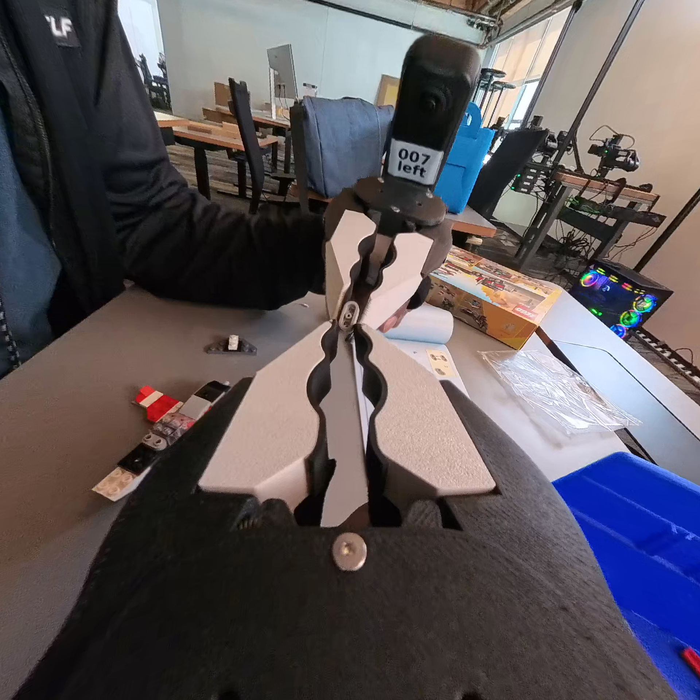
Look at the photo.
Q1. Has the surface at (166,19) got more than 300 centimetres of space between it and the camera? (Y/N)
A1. Y

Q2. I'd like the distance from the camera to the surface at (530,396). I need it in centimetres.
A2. About 33.6 centimetres from the camera.

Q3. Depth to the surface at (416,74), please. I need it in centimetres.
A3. The depth is 17.2 centimetres.

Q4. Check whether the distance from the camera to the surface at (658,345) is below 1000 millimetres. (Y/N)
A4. N

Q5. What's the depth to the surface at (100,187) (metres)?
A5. I'd estimate 0.271 metres.

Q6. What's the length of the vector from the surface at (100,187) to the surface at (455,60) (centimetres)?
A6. About 30.9 centimetres apart.

